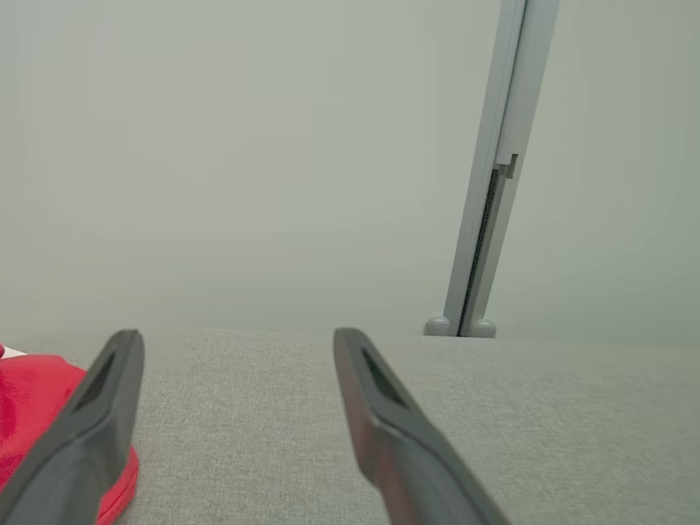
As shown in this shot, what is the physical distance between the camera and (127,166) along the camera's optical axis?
71.3 cm

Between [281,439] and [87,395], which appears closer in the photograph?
[87,395]

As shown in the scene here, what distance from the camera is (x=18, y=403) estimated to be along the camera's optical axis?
9.62 inches

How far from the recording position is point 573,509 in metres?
0.286

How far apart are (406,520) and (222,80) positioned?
71.6cm

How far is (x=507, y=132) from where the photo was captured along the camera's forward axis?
0.761 meters

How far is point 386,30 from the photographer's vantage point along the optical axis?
2.282ft

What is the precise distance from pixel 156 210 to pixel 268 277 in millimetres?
216

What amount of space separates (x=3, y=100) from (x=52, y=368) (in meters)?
0.601

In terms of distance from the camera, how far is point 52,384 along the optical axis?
0.850ft

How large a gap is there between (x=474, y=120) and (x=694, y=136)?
307mm

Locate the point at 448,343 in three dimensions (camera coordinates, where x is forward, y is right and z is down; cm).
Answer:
(49.6, 9.5, 8.2)

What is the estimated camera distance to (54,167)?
0.699 m

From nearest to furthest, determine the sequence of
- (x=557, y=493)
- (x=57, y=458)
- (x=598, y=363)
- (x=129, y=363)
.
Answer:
(x=57, y=458) → (x=129, y=363) → (x=557, y=493) → (x=598, y=363)

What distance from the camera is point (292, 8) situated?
0.672 metres

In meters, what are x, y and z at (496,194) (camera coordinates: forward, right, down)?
(0.796, 0.216, -0.100)

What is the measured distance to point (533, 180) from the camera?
2.570 ft

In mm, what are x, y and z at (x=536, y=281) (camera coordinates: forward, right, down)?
(842, 294, 34)

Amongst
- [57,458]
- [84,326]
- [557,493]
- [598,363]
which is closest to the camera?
[57,458]

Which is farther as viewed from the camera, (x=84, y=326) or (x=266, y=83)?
(x=84, y=326)

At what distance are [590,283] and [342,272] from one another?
395 millimetres

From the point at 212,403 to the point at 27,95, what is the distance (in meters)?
0.612

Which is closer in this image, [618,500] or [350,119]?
[618,500]
